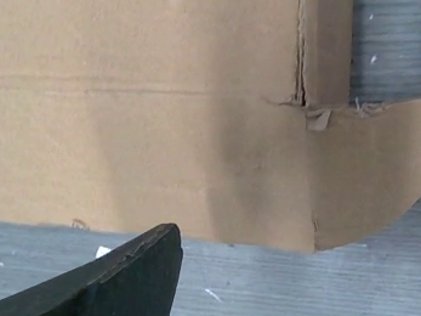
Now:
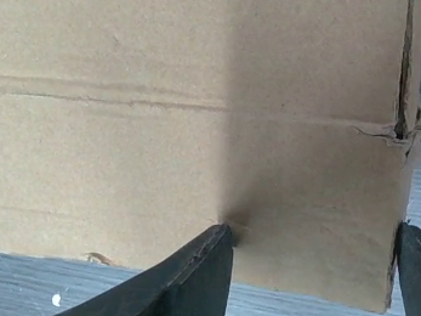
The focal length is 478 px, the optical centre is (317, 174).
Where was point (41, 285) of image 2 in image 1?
out of view
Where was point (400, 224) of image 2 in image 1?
on the gripper
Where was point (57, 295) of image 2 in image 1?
out of view
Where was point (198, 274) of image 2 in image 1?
on the gripper
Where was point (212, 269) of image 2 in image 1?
on the gripper
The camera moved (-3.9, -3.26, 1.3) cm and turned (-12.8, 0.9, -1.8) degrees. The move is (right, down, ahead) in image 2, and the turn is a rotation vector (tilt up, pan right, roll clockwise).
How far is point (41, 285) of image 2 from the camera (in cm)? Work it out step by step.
In image 1: out of view, so can't triangulate
Depth ≈ 27.9 cm
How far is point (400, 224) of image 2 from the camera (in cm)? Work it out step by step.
In image 1: it moves with the camera, so can't triangulate
Depth ≈ 14.6 cm
